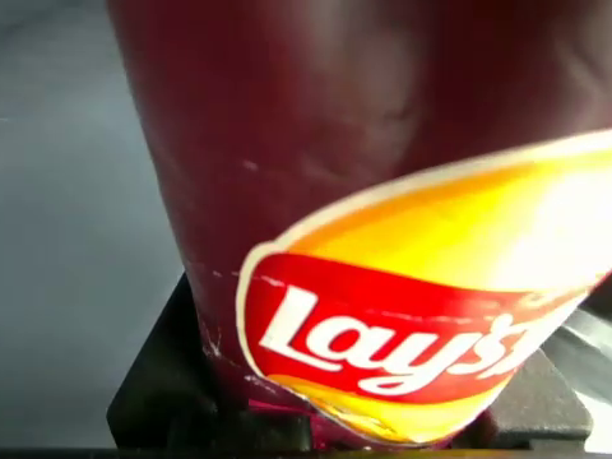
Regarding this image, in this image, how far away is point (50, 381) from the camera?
20.4cm

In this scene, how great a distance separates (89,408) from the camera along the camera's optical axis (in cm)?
20.3

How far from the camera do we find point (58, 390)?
0.203m

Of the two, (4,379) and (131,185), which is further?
(131,185)

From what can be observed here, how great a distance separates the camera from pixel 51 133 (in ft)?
0.991

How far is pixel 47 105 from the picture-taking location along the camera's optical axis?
310 millimetres

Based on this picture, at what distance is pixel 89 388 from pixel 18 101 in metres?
0.209

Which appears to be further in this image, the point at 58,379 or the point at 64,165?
the point at 64,165

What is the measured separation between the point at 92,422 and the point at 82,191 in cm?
15.3

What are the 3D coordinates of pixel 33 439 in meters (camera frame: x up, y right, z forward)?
(-0.098, -0.127, 0.188)

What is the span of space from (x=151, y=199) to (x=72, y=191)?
0.052m

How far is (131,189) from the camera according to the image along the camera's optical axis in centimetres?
29.4

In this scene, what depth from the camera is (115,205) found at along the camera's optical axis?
11.10 inches

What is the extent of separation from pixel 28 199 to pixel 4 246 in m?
0.039

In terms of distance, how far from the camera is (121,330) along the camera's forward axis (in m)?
0.231

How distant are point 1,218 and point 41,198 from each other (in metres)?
0.027

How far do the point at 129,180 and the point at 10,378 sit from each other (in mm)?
149

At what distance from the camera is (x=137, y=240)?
27.0 centimetres

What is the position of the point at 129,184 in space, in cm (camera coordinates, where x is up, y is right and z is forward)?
(3.2, -12.7, 29.6)

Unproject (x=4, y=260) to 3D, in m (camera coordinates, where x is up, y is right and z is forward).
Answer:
(-0.018, -0.175, 0.235)
